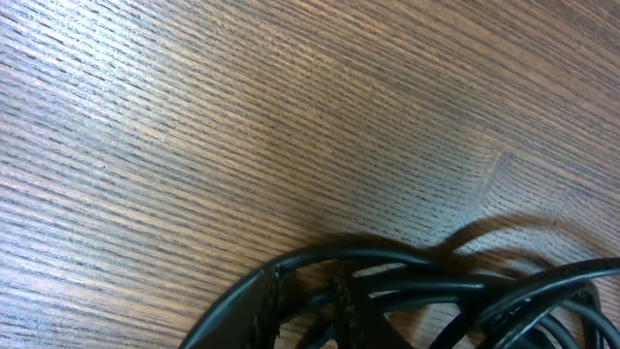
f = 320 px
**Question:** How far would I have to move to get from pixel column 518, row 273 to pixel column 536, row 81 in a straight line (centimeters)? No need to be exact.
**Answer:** Approx. 7 cm.

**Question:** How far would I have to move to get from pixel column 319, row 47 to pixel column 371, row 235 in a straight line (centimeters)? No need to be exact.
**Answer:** Approx. 6 cm.

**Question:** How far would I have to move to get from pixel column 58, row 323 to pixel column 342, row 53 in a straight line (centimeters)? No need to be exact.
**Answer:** Approx. 12 cm.

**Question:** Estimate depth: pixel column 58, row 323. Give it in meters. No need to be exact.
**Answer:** Approx. 0.09 m.

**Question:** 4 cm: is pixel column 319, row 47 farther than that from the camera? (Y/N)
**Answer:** Y.

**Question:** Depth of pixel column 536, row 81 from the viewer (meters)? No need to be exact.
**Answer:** Approx. 0.11 m.

